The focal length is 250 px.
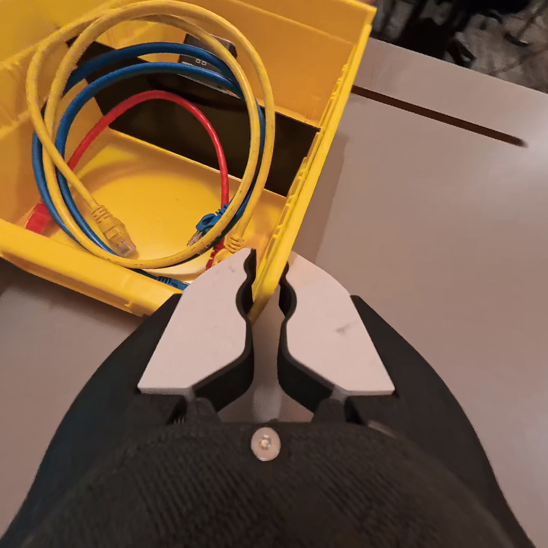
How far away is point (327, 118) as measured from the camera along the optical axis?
16.2 cm

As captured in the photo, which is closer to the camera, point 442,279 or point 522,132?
point 442,279

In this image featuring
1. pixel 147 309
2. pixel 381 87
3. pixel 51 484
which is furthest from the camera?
pixel 381 87

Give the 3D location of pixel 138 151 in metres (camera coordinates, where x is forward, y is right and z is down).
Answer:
(0.228, -0.128, -0.114)

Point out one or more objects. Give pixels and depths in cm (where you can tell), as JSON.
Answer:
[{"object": "yellow bin", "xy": [62, 269], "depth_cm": 12.8}, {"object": "black switch", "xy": [198, 41]}]

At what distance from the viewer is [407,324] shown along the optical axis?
0.697ft

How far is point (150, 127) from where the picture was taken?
0.219 metres

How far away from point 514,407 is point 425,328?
0.262 ft

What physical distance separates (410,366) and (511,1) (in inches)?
92.55

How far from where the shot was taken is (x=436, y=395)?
0.213 ft

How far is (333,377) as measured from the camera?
0.068 metres

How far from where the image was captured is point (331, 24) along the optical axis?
8.63 inches

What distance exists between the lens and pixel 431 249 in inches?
9.84

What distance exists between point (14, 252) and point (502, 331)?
350 millimetres

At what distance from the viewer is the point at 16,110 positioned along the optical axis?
158 mm

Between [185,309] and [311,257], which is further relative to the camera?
[311,257]

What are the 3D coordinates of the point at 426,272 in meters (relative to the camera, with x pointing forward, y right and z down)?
(0.238, 0.139, -0.002)

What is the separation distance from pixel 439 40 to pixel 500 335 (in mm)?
1993
